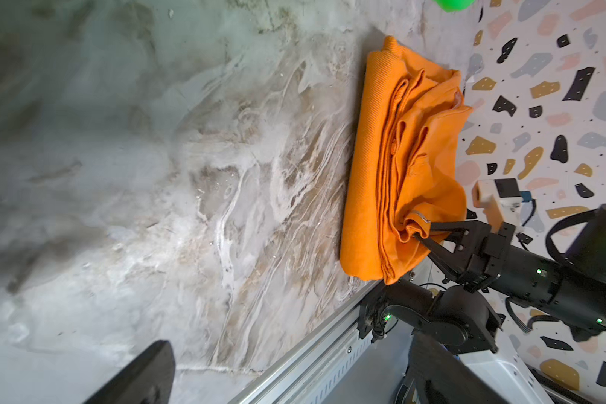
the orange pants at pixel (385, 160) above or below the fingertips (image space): above
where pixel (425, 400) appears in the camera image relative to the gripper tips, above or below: below
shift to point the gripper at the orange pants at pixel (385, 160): 10.0 centimeters right; 0.3 centimeters up
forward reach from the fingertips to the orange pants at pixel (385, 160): 20.1 centimeters
